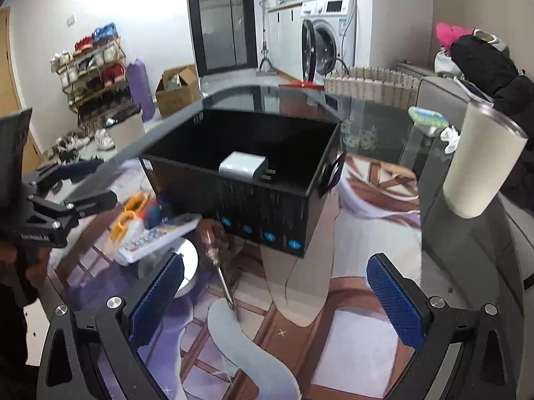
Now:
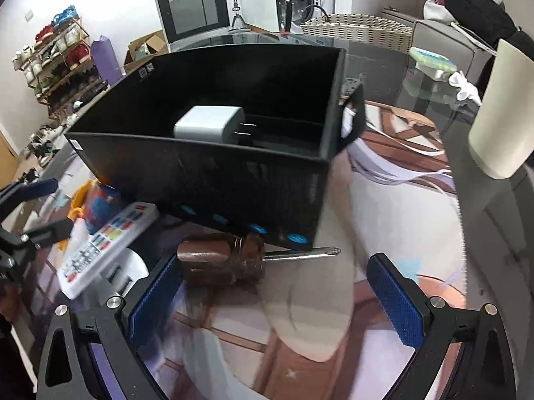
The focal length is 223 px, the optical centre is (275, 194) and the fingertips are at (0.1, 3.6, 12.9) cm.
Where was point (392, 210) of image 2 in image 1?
[364, 237]
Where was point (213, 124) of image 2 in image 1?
[247, 167]
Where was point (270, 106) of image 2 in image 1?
[286, 159]
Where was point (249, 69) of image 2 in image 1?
[273, 131]
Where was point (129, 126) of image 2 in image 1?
[182, 157]
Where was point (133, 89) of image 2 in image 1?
[186, 130]
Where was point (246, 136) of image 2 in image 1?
[268, 179]
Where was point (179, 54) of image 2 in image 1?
[222, 112]
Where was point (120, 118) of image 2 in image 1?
[175, 150]
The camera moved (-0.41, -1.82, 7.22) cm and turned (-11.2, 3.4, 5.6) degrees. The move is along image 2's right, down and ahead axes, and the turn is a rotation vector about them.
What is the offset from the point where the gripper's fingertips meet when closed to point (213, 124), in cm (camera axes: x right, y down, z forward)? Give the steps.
Match in image 1: (247, 167)
Lens distortion: too large to triangulate
Depth by eye ≈ 14.7 cm
Right of the camera ≈ -4.4 cm
Down from the camera ≈ -4.9 cm
Offset = (right, down, depth) - fingertips = (-4.4, -4.9, 14.7) - (0.1, 3.6, 12.9) = (-4.5, -8.5, 1.8) cm
Between the fingers? no
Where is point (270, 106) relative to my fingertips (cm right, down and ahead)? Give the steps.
Match in image 1: (286, 159)
Lens distortion: small
Without the rotation = (286, 159) rotated by (11.2, -3.4, -5.6) degrees = (267, 112)
Disparity in y = 112 - 106 = 6 px, too small to triangulate
Depth by eye ≈ 18.0 cm
Right of the camera ≈ -0.4 cm
Down from the camera ≈ -7.5 cm
Offset = (right, down, depth) - fingertips = (-0.4, -7.5, 18.0) - (0.1, 3.6, 12.9) = (-0.5, -11.1, 5.1) cm
Between the fingers? no
